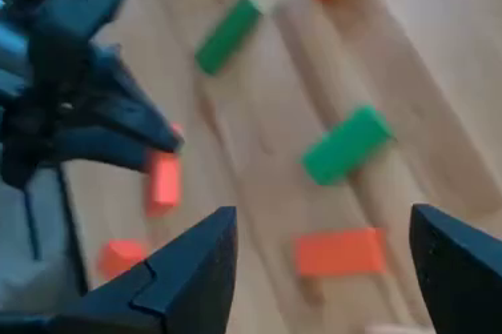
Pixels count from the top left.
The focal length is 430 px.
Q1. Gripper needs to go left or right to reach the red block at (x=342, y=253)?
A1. right

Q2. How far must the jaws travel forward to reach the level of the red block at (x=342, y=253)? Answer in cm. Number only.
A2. 16.0

